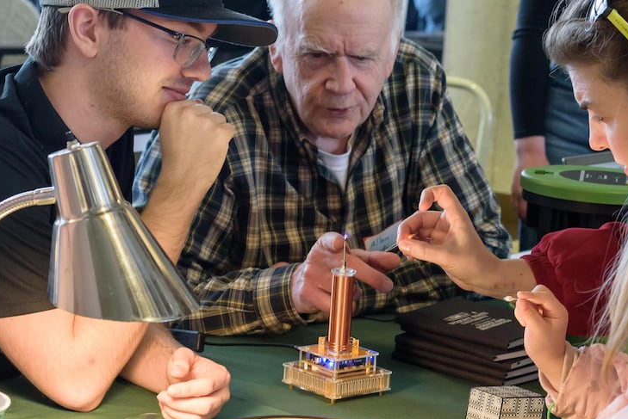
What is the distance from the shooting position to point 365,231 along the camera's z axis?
8.75ft

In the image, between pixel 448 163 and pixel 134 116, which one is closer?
pixel 134 116

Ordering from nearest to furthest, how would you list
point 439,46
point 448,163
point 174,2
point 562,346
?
point 562,346, point 174,2, point 448,163, point 439,46

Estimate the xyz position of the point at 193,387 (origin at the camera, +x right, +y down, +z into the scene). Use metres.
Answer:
(-0.16, 0.24, 1.77)

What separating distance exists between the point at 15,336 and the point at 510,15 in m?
4.98

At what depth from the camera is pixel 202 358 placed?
185 cm

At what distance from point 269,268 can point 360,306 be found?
192 mm

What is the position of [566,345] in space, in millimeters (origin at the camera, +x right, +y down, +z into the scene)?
(337, 182, 1698)

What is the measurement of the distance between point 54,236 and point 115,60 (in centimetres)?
86

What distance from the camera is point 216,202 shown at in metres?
2.54

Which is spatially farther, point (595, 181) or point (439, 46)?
point (439, 46)

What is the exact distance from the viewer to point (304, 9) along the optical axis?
8.63 feet

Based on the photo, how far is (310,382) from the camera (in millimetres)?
1967

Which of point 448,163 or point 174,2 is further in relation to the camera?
point 448,163

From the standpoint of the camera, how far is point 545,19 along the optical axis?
3.51 m

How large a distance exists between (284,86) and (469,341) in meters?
0.83

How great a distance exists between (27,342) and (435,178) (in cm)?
119

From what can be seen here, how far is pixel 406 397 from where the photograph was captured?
1.97 metres

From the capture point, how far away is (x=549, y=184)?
309cm

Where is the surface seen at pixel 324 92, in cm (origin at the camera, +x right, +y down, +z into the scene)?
(2, -24, 260)

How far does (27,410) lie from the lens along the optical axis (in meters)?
1.80

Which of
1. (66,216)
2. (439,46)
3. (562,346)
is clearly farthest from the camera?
(439,46)

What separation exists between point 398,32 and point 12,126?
1077mm
